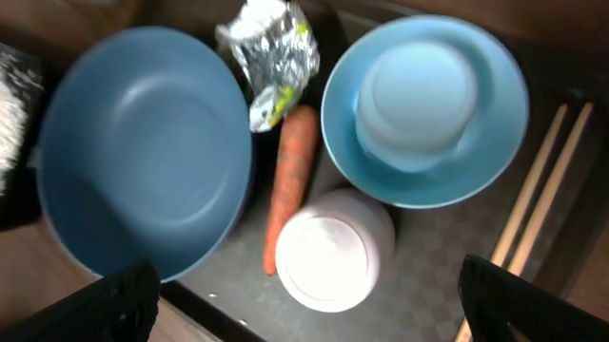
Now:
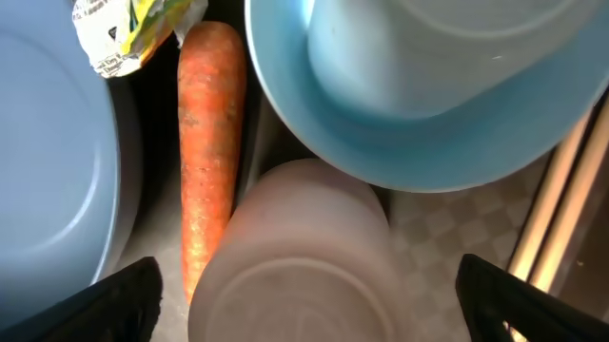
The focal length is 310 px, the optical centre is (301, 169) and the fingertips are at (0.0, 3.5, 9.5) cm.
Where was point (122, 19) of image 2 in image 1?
[269, 110]
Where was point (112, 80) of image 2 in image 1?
[253, 133]
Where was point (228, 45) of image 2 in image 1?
[311, 118]
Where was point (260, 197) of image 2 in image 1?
[317, 199]
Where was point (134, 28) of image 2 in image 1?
[273, 114]
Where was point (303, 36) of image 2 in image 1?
[353, 116]
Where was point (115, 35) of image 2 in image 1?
[265, 116]
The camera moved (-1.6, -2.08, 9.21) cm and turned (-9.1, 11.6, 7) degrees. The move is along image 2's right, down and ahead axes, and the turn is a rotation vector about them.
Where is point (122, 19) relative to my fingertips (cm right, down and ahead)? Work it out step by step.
Same point in image 1: (269, 110)
Lens distortion: small
Corrected for the turn = (269, 110) rotated by (9.1, -11.6, -7) degrees = (189, 62)
Shift in x = 189 - 122 = 67 px
Pixels from centre = 189 - 301 = -112 px
Depth = (focal length * move right - pixels from centre * move ahead) / shift = (310 * (-1.6) - (-112) * 9.21) / 67 = (-496 - (-1031.52)) / 67 = 535.52 / 67 = 8.0 cm
Right of the camera = (x - centre x) * depth / focal length = (122 - 301) * 8.0 / 310 = -4.6 cm
Down from the camera = (y - centre y) * depth / focal length = (19 - 169) * 8.0 / 310 = -3.9 cm
Offset = (right, down, depth) - fingertips = (-4.6, -3.9, 8.0) - (0.0, 3.5, 9.5) = (-4.6, -7.4, -1.5) cm
Would the fingertips close on that exact spot? no
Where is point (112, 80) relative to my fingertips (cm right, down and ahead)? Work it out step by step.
Same point in image 1: (253, 133)
Lens distortion: small
Corrected for the turn = (253, 133) rotated by (9.1, -11.6, -7) degrees = (175, 89)
Shift in x = 175 - 112 = 63 px
Pixels from centre = 175 - 301 = -126 px
Depth = (focal length * move right - pixels from centre * move ahead) / shift = (310 * (-1.6) - (-126) * 9.21) / 63 = (-496 - (-1160.46)) / 63 = 664.46 / 63 = 10.5 cm
Right of the camera = (x - centre x) * depth / focal length = (112 - 301) * 10.5 / 310 = -6.4 cm
Down from the camera = (y - centre y) * depth / focal length = (80 - 169) * 10.5 / 310 = -3.0 cm
Offset = (right, down, depth) - fingertips = (-6.4, -3.0, 10.5) - (0.0, 3.5, 9.5) = (-6.4, -6.5, 1.0) cm
Would the fingertips close on that exact spot? no
